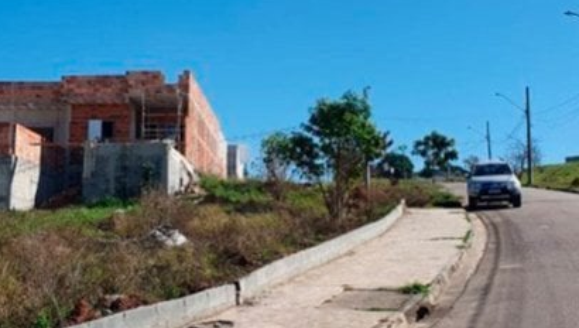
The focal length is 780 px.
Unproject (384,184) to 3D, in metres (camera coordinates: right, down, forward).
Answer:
(4.95, 1.07, 40.57)

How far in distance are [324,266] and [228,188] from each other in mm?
17664

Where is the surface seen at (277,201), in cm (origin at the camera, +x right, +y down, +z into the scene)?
(-40, 124, 2569)

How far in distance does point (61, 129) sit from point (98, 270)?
98.0 ft

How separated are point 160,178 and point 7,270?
20.8 meters

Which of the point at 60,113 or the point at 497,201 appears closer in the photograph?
the point at 497,201

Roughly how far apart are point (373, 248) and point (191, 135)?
23.0m

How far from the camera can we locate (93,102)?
37406mm

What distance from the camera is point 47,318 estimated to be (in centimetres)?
783

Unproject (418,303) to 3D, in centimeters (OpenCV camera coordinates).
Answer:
(173, 187, 1044)

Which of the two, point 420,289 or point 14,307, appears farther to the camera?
point 420,289

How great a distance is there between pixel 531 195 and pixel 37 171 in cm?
2363

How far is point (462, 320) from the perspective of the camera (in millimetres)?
9685

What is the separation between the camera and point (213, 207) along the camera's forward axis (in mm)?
22871

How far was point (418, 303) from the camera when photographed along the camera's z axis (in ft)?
34.2

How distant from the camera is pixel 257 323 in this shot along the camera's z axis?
30.8 feet

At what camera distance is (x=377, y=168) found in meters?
65.3

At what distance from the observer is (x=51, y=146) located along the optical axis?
32330 mm

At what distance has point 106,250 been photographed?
11.7 meters

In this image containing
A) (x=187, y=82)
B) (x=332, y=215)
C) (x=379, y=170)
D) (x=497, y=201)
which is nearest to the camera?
(x=332, y=215)

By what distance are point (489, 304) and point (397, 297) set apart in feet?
4.04

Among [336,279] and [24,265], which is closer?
[24,265]

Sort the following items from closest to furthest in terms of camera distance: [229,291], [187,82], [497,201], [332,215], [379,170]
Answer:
[229,291]
[332,215]
[497,201]
[187,82]
[379,170]
